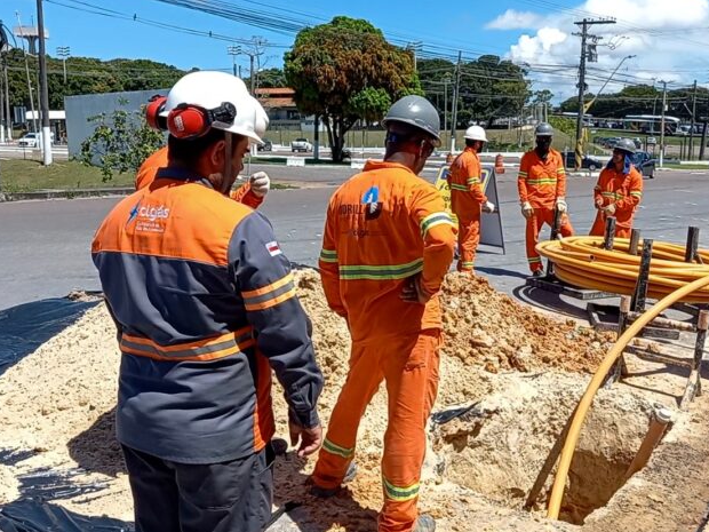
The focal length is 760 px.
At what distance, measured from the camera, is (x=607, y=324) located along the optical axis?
709 cm

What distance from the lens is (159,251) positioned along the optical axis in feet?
6.85

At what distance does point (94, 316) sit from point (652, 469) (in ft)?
13.2

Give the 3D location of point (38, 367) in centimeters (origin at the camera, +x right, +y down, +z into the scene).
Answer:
(-214, 69, 522)

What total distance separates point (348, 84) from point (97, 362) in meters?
33.3

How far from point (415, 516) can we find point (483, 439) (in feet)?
5.08

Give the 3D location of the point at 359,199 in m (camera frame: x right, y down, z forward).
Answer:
(0.02, -0.28, 3.19)

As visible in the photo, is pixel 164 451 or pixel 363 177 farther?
pixel 363 177

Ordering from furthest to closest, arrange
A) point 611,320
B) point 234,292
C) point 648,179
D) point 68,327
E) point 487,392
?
point 648,179 > point 611,320 > point 68,327 > point 487,392 > point 234,292

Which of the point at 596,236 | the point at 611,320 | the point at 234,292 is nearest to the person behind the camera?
the point at 234,292

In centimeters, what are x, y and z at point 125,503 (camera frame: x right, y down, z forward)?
(-108, 112, 362)

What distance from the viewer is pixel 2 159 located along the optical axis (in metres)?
32.7

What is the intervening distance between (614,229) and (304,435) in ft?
21.2

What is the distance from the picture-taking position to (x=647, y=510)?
373 cm

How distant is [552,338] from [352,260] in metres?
3.34

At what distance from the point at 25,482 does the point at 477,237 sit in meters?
5.84

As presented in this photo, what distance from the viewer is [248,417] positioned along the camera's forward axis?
2190 mm

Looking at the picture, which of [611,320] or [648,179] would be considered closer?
[611,320]

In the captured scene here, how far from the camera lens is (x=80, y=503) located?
3.63 metres

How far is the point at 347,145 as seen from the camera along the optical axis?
62.6m

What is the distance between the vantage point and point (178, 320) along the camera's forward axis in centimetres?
209

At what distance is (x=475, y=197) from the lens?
833cm

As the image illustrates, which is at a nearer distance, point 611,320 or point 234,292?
point 234,292
